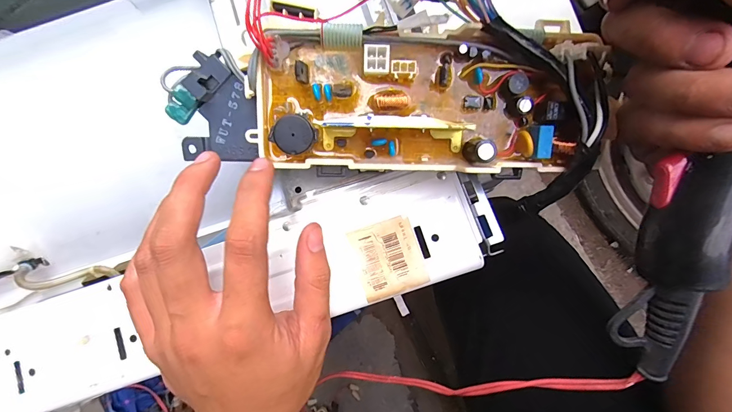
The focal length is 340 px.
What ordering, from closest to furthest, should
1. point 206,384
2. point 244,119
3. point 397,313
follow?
point 206,384 < point 244,119 < point 397,313

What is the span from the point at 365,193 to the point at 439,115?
0.071 metres

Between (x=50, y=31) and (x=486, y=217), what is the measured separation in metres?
0.511

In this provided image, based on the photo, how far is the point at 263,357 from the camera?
172 millimetres

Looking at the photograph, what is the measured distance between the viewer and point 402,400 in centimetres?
69.9

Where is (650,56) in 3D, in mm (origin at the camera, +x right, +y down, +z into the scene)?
(115, -61, 139)

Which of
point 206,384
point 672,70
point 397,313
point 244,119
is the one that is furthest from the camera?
point 397,313

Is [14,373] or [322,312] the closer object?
[322,312]

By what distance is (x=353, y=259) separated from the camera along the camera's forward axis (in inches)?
9.04

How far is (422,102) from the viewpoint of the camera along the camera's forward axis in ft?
0.651

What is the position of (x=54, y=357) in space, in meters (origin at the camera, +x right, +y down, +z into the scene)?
(-0.211, 0.102, 0.233)

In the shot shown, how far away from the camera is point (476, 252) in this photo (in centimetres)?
22.8

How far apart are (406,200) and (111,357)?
223mm

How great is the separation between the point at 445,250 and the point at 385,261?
40mm

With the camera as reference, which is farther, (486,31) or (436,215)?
(436,215)

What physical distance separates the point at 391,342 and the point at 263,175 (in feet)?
2.058

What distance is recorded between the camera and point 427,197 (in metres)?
0.234

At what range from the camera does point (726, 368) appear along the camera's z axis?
8.58 inches

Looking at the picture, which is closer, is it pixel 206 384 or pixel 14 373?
pixel 206 384

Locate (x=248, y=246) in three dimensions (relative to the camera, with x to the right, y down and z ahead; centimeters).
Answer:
(-5.5, 1.9, 16.0)

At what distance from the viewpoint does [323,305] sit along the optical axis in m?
0.196

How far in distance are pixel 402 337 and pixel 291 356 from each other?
0.578 metres

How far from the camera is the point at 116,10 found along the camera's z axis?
1.277ft
